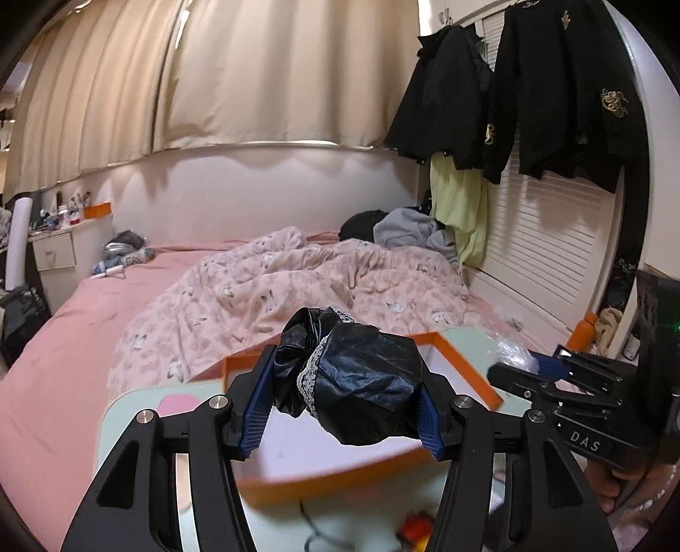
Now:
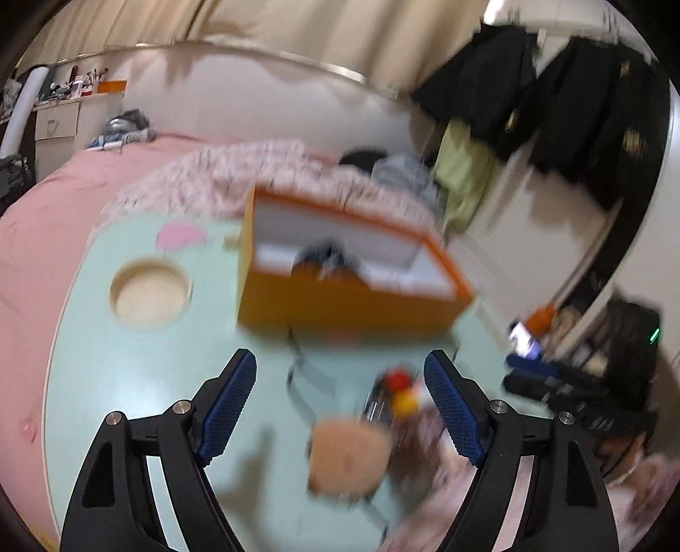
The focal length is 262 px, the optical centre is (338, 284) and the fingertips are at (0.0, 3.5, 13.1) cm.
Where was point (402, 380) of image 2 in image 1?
[424, 522]
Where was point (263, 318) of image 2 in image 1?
[273, 501]
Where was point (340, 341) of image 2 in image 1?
[356, 497]
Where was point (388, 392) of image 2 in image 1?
[409, 542]
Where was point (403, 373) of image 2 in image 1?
[426, 515]
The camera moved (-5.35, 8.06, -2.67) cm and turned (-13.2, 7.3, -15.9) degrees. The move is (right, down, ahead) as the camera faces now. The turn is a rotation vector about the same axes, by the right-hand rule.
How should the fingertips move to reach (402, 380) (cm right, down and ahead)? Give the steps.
Same point in image 1: (424, 522)
Lens distortion: significant, but it mostly cancels in the depth
Without the rotation = (424, 522) rotated by (13.2, -7.3, 15.9) degrees = (330, 434)
Disparity in x = 330 - 402 = -72 px
Pixels from centre = 330 - 338 = -8 px
Depth = (focal length · move right - pixels from centre · move ahead) / disparity = (262 · (-5.35) - (-8) · (-2.67)) / (-72) = (-1401.7 - 21.36) / (-72) = -1423.06 / (-72) = 19.8 cm
Right of the camera ≈ 5.2 cm
Down from the camera ≈ 7.7 cm
From the fingertips = (right, down, depth) - fingertips = (5.2, 7.7, 19.8) - (0.0, 3.5, 13.1) = (5.2, 4.2, 6.7) cm
If I closed now, would that point be between the fingertips? no
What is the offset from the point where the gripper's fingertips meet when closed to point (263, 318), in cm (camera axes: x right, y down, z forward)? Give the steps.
Same point in image 1: (273, 501)
Lens distortion: too large to triangulate
Depth by eye ≈ 19.2 cm
Right of the camera ≈ -5.7 cm
Down from the camera ≈ 2.6 cm
From the fingertips = (right, down, depth) - fingertips = (-5.7, 2.6, 19.2) - (0.0, 3.5, 13.1) = (-5.7, -0.9, 6.1) cm
If I closed now, would that point be between the fingertips? no
